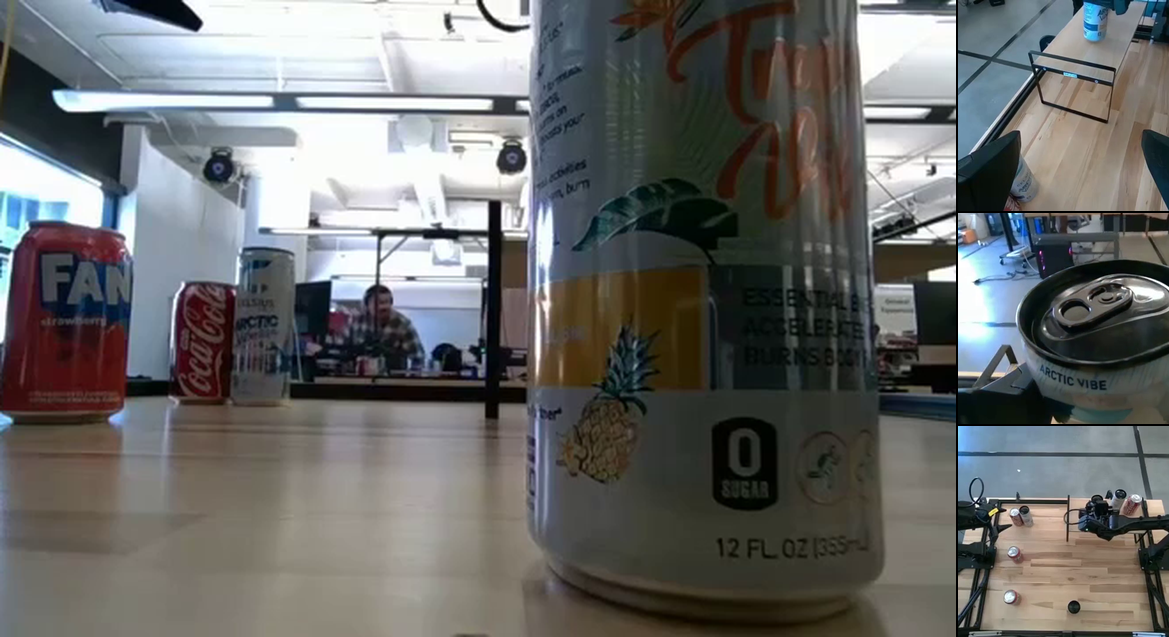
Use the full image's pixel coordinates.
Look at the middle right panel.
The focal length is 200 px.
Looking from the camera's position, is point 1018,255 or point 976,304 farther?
point 1018,255

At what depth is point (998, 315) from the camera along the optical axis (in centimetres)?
231.5

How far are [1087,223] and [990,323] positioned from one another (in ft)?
6.33

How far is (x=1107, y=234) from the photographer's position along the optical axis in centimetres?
269.8

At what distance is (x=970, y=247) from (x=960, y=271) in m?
1.47

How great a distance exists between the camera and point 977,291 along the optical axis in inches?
112.78

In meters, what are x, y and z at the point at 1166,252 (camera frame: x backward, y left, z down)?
(-3.383, -1.899, -1.225)

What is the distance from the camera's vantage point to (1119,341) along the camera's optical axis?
0.06 metres

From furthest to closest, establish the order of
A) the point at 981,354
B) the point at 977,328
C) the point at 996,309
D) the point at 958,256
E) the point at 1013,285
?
the point at 958,256
the point at 1013,285
the point at 996,309
the point at 977,328
the point at 981,354

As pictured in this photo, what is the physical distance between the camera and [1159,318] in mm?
56

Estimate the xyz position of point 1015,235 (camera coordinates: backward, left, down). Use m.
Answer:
(-4.062, 0.915, -1.619)

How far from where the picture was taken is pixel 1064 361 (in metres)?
0.05

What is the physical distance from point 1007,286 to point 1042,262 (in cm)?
57.7

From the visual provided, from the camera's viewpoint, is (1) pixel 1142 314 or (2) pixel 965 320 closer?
(1) pixel 1142 314

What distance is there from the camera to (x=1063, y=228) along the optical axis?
2.92m

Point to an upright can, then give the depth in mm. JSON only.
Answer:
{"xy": [1109, 350], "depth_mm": 54}

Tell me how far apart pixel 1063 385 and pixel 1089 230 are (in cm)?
321.2

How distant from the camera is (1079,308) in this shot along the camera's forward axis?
0.223 feet
